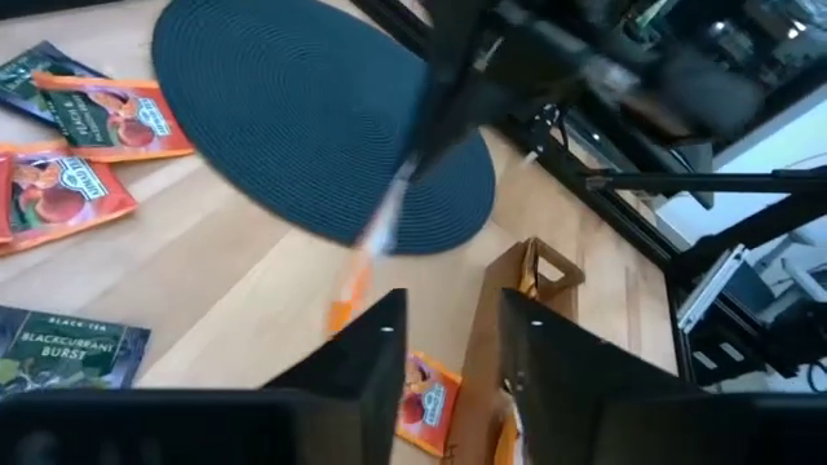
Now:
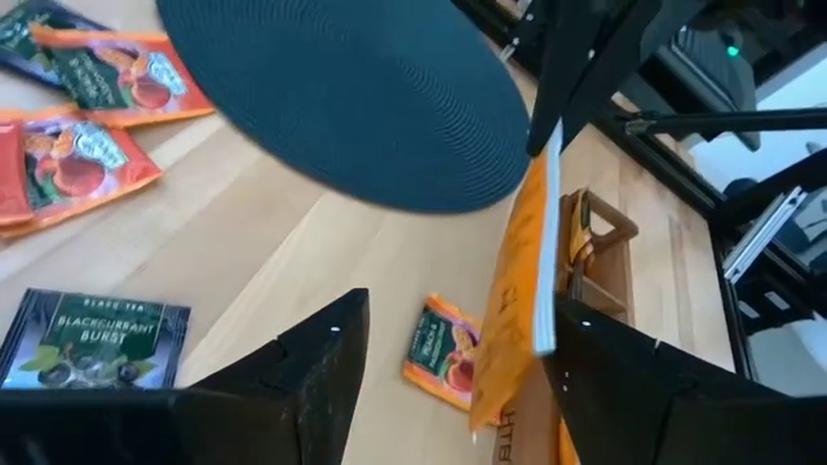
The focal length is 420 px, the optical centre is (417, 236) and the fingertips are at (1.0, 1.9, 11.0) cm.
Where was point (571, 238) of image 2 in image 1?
[521, 281]
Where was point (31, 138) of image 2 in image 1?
[20, 169]
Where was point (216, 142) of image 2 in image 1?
[193, 180]
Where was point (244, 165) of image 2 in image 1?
[218, 202]
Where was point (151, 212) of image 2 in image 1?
[124, 240]
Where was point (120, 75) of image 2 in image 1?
[110, 117]
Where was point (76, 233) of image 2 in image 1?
[50, 256]
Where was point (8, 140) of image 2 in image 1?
[1, 169]
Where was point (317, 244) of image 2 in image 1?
[278, 277]
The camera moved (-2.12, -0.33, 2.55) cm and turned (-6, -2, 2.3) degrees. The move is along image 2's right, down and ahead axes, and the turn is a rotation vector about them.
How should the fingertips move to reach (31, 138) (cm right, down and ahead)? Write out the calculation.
Same point in image 1: (20, 169)
Lens distortion: small
With the camera's turn undone = (20, 169) rotated by (6, 2, -2.3) degrees = (36, 142)
Shift in x = 36 - 31 = 5 px, too small to triangulate
Estimated depth ≈ 21.4 cm
Right of the camera ≈ -20.0 cm
Down from the camera ≈ -5.1 cm
Offset = (right, down, depth) - fingertips = (-20.0, -5.1, 21.4) - (1.0, 1.9, 11.0) = (-21.0, -7.0, 10.4) cm
Would closing now pinch that exact spot? no
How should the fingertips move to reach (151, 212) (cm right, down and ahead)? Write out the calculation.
Same point in image 1: (124, 240)
Lens distortion: small
With the camera's turn undone = (124, 240) rotated by (6, 2, -2.3) degrees = (144, 208)
Shift in x = 144 - 151 = -7 px, too small to triangulate
Estimated depth ≈ 23.2 cm
Right of the camera ≈ -14.9 cm
Down from the camera ≈ -1.4 cm
Offset = (right, down, depth) - fingertips = (-14.9, -1.4, 23.2) - (1.0, 1.9, 11.0) = (-15.9, -3.3, 12.2) cm
Would closing now pinch that exact spot? no
